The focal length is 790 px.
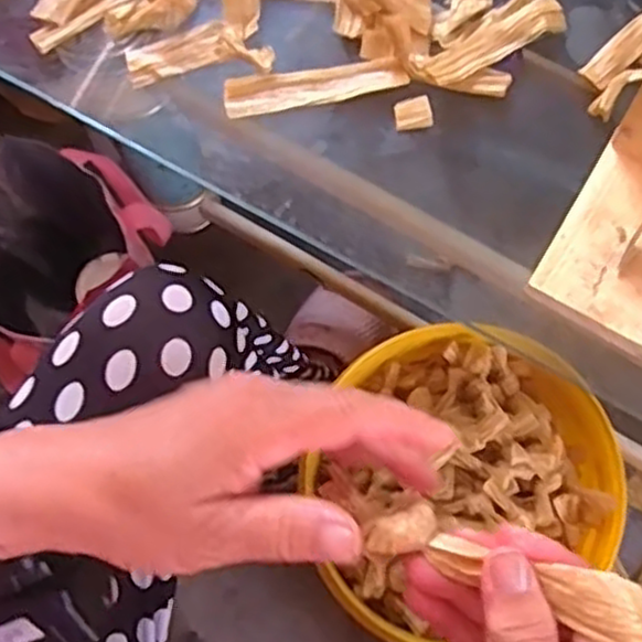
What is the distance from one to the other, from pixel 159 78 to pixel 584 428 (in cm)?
44.2

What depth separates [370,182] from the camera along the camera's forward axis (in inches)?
18.43

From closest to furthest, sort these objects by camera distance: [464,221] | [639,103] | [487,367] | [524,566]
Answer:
[524,566] → [639,103] → [464,221] → [487,367]

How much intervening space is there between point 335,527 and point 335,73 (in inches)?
12.12

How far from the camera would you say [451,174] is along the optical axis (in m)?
0.474

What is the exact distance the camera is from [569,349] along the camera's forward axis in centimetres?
43.6

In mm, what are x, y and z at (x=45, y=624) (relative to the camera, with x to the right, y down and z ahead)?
(-105, 116, 318)

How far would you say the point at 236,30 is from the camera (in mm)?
495

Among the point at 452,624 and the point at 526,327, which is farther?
the point at 526,327

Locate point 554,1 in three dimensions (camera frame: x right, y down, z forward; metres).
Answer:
(0.151, -0.207, 0.491)

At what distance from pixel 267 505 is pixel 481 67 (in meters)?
0.320

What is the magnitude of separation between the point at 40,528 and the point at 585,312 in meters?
0.289

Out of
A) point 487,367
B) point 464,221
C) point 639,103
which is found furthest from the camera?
point 487,367

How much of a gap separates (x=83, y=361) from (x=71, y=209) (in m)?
0.371

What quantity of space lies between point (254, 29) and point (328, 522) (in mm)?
337

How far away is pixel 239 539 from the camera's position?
280 mm

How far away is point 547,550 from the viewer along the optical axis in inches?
10.85

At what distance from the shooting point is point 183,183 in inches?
30.46

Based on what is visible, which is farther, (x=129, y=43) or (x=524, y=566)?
(x=129, y=43)

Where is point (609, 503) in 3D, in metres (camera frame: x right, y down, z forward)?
(0.230, 0.145, 0.626)

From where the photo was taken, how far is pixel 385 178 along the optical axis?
47.2 cm

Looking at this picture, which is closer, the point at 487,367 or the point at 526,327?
the point at 526,327

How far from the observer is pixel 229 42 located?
493 millimetres
